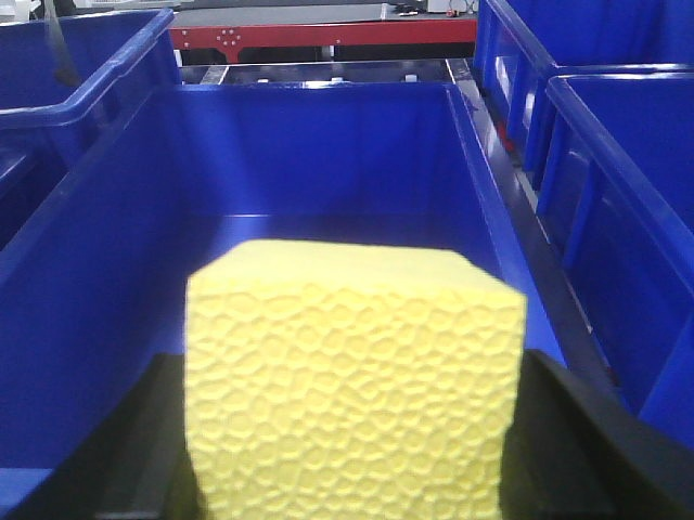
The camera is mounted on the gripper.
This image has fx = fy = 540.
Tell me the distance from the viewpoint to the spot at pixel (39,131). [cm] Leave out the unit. 49.6
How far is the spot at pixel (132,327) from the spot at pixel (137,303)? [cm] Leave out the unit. 2.7
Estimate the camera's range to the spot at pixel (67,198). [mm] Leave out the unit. 430
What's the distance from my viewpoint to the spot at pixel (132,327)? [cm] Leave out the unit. 52.1
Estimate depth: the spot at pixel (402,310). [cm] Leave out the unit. 8.1
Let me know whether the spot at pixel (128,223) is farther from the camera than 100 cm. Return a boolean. false
